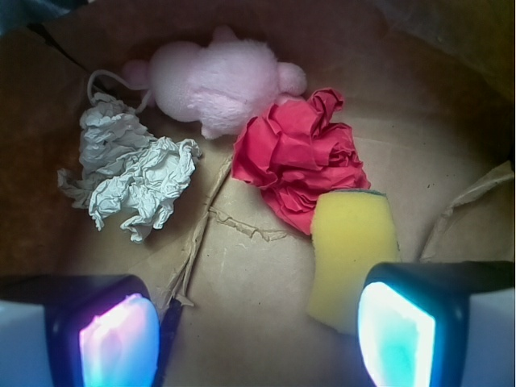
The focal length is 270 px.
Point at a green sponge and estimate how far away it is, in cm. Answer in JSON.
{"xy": [351, 249], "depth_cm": 9.3}
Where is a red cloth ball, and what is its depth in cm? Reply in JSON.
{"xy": [301, 158], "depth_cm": 10.2}
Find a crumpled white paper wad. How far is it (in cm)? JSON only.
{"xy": [133, 172], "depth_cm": 12.5}
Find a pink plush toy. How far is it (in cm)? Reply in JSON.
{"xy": [216, 81], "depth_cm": 11.7}
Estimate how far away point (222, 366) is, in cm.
12.7
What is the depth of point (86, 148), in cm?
11.6
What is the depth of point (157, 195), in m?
0.118
